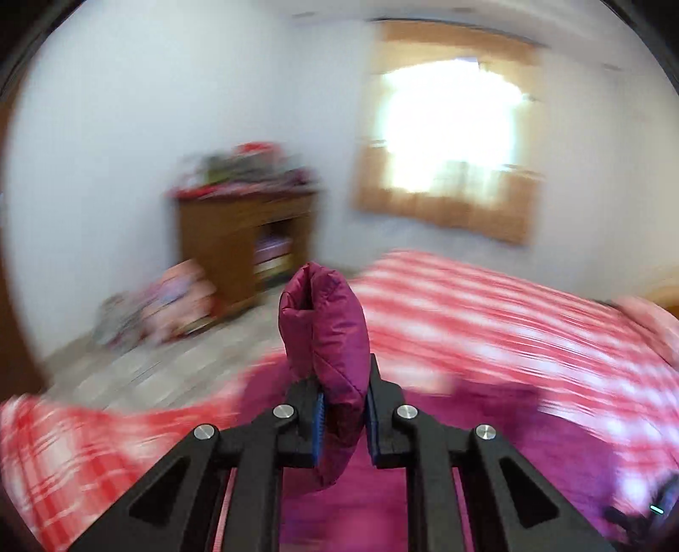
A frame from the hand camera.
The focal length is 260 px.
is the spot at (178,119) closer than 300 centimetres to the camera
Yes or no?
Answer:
yes
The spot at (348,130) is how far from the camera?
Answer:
about 198 centimetres
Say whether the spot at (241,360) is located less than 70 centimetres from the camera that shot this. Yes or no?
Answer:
no
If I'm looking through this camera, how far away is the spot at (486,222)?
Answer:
about 179 centimetres
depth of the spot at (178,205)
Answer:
about 138 centimetres
